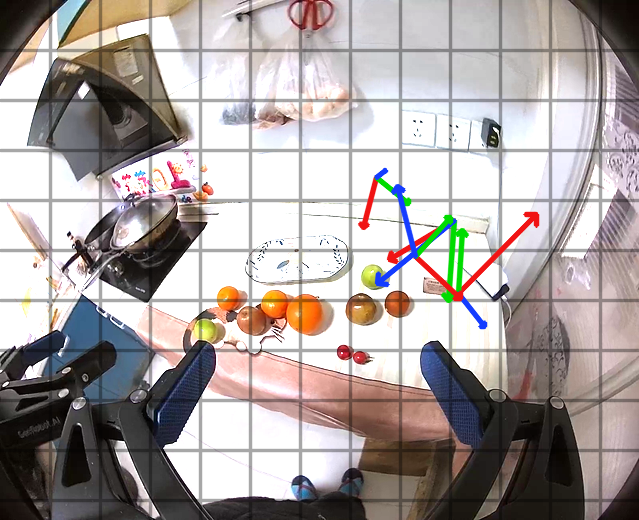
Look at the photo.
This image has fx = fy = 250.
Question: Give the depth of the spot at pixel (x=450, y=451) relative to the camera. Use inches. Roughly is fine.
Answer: roughly 27 inches

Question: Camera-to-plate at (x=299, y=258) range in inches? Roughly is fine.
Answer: roughly 26 inches

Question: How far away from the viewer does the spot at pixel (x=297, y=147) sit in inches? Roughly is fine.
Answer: roughly 25 inches

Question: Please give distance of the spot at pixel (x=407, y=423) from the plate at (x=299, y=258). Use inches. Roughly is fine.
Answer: roughly 19 inches

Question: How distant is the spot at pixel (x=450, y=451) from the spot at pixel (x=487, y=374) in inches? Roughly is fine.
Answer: roughly 24 inches

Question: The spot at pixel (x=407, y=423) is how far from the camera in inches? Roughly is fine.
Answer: roughly 14 inches

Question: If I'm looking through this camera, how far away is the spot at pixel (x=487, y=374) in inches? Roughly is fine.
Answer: roughly 15 inches

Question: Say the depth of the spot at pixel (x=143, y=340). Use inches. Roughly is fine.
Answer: roughly 24 inches

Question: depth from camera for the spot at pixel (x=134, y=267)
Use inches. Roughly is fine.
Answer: roughly 31 inches

